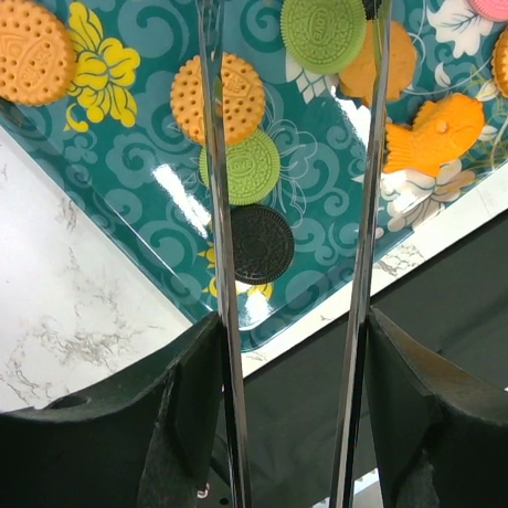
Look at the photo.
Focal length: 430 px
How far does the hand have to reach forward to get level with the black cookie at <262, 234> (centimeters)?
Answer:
9.0cm
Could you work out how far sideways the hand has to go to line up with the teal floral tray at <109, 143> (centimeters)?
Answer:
10.0cm to the left
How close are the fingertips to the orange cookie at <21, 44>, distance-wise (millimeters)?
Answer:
192mm
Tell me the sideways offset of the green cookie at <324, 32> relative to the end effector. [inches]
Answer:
0.6in to the right
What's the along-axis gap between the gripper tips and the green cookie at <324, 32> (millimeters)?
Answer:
143mm
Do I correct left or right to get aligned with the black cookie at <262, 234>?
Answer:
Left
